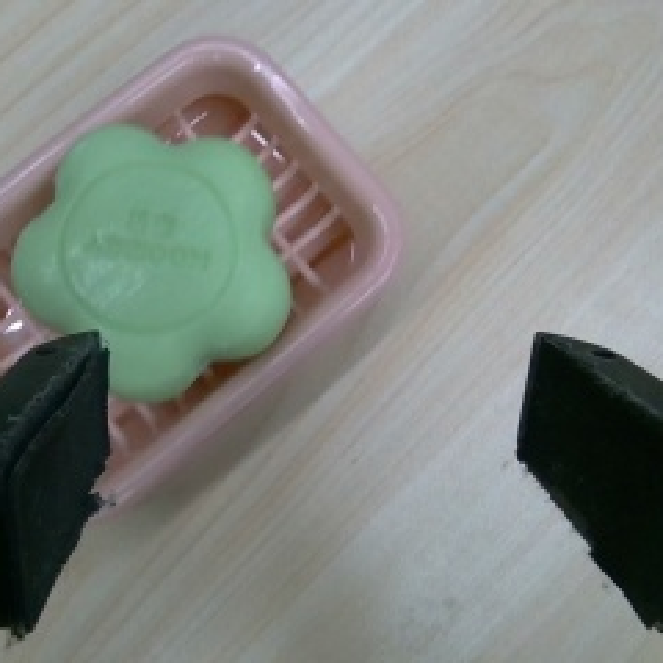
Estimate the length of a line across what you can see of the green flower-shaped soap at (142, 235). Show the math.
Physical span ≈ 6.3 cm
Opposite edges: (64, 160), (261, 350)
Apparent span = sqrt((261 - 64)^2 + (350 - 160)^2) = 274 px
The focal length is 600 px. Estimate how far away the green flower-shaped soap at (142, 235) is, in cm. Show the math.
Depth = focal length * physical span / apparent span = 600 * 6.3 / 274 = 13.8 cm
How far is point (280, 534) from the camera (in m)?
0.177
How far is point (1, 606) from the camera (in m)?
0.068
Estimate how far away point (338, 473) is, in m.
0.179
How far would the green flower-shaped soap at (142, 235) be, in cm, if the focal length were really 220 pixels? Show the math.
Depth = focal length * physical span / apparent span = 220 * 6.3 / 274 = 5.1 cm
